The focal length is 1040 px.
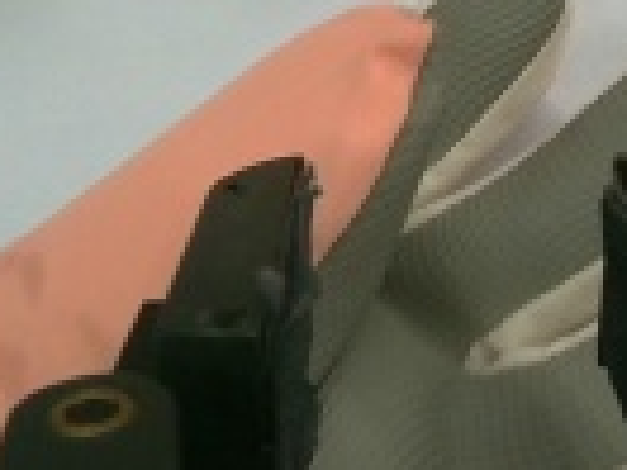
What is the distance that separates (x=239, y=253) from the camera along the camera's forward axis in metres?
0.09

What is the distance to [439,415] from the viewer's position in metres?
0.17

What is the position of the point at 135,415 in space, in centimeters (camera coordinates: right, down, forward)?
(-1.2, 1.2, 7.1)

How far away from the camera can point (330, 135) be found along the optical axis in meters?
0.18

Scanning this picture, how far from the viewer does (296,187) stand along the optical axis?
0.10 metres

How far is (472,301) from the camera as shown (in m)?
0.17

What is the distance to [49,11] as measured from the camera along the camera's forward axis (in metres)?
0.23

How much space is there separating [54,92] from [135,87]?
0.02 metres

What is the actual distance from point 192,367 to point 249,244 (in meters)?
0.02

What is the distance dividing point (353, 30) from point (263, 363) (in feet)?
0.42

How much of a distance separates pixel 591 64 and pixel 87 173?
3.94 inches

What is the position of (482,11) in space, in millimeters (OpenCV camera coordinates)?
(32, -42, 192)

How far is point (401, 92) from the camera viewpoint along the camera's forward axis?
18.4 centimetres

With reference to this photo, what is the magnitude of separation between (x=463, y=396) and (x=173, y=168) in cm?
6.6

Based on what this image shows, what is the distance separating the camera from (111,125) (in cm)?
20.9

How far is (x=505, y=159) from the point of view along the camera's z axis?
0.19 metres

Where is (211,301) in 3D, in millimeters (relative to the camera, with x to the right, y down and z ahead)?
(-8, 5, 80)
